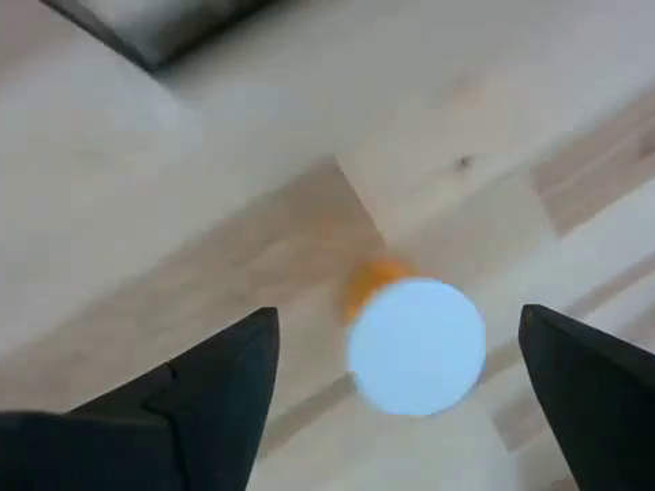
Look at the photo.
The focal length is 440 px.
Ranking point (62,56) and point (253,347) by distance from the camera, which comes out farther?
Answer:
point (62,56)
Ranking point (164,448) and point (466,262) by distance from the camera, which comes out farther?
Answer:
point (466,262)
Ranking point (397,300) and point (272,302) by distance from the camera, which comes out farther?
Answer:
point (272,302)
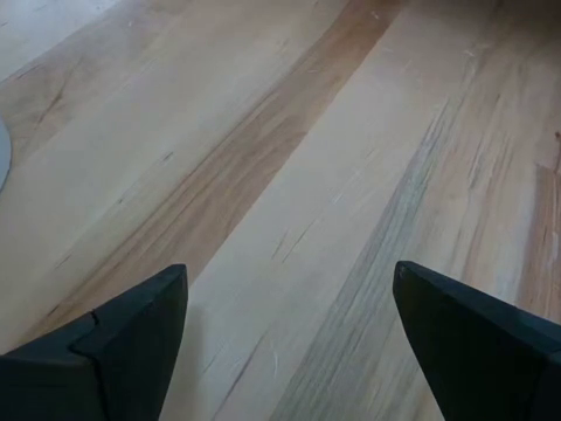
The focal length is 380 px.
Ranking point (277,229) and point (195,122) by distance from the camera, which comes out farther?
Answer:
point (195,122)
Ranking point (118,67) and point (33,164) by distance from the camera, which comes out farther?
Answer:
point (118,67)
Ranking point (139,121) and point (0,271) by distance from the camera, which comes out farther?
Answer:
point (139,121)
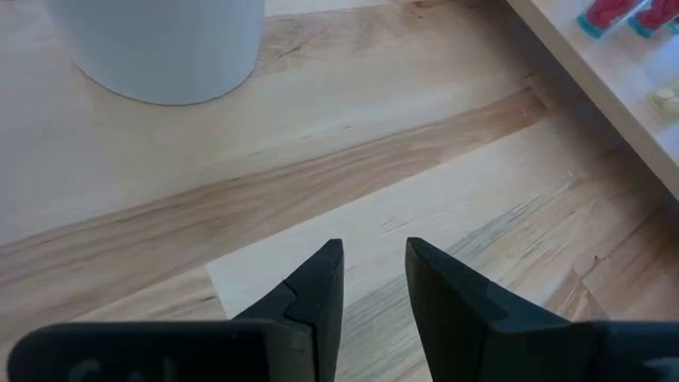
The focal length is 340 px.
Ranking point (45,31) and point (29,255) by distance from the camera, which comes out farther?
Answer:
point (45,31)
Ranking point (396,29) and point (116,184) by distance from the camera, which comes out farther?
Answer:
point (396,29)
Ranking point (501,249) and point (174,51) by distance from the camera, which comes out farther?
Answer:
point (501,249)
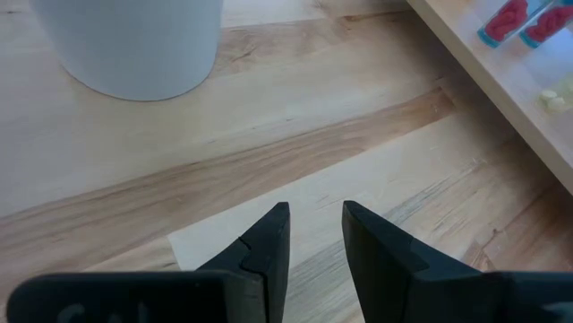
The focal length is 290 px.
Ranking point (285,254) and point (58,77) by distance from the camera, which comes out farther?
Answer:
point (58,77)
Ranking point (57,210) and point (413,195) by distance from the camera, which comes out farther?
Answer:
point (413,195)
